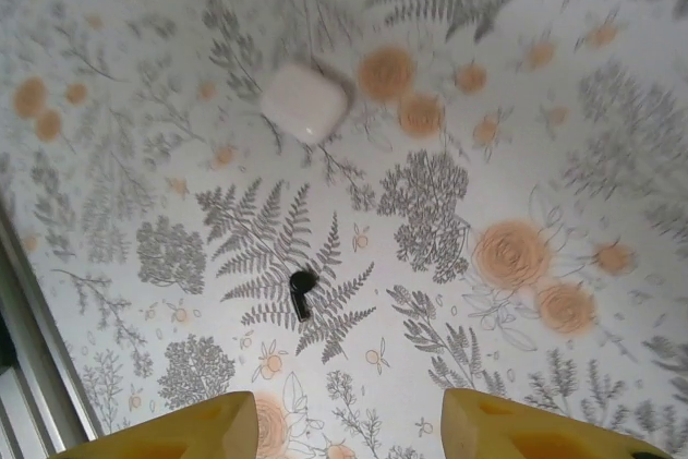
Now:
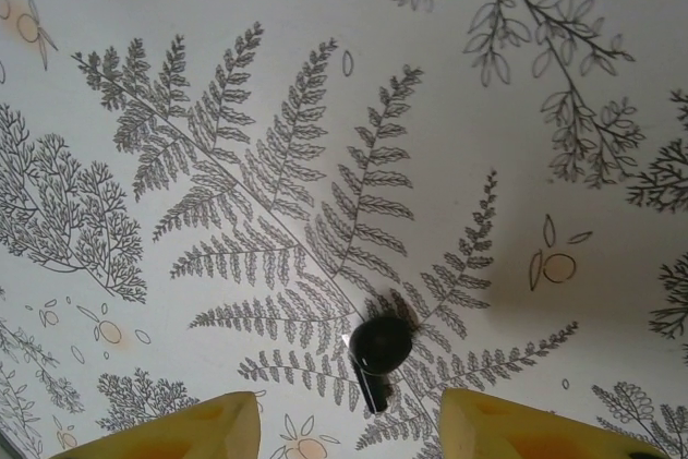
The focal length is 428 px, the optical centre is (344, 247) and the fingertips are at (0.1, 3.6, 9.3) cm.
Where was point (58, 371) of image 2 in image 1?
[144, 348]
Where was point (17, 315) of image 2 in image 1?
[133, 317]
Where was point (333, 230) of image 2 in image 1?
[283, 242]
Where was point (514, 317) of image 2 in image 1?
[351, 265]
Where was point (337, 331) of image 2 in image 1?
[285, 287]
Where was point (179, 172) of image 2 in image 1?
[227, 230]
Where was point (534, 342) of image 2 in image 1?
[361, 274]
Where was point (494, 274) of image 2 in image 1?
[341, 248]
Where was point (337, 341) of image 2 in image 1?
[285, 293]
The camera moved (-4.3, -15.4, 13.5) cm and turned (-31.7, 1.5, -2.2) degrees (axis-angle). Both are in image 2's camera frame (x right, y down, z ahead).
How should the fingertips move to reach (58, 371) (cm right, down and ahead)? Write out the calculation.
In image 1: (144, 348)
Lens distortion: small
Without the rotation = (144, 348) rotated by (31.7, -1.5, 2.2) degrees = (124, 96)
Parallax in y = 96 - 371 = -275 px
Pixels from centre = 96 - 247 = -151 px
Depth = (focal length * move down - pixels from centre * move ahead) / parallax = (428 * (-15.4) - (-151) * 13.5) / (-275) = (-6591.2 - (-2038.5)) / (-275) = -4552.7 / (-275) = 16.6 cm
Right of the camera: about -11.3 cm
Down from the camera: about 4.9 cm
From the fingertips = (right, down, depth) - fingertips = (-11.3, 4.9, 16.6) - (0.1, 3.6, 9.3) = (-11.4, 1.3, 7.3) cm
Between the fingers? no
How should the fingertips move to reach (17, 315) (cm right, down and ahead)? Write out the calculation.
In image 1: (133, 317)
Lens distortion: small
Without the rotation = (133, 317) rotated by (31.7, -1.5, 2.2) degrees = (105, 60)
Parallax in y = 60 - 315 = -255 px
Pixels from centre = 60 - 247 = -187 px
Depth = (focal length * move down - pixels from centre * move ahead) / parallax = (428 * (-15.4) - (-187) * 13.5) / (-255) = (-6591.2 - (-2524.5)) / (-255) = -4066.7 / (-255) = 15.9 cm
Right of the camera: about -12.3 cm
Down from the camera: about 2.6 cm
From the fingertips = (right, down, depth) - fingertips = (-12.3, 2.6, 15.9) - (0.1, 3.6, 9.3) = (-12.4, -1.0, 6.6) cm
Between the fingers? no
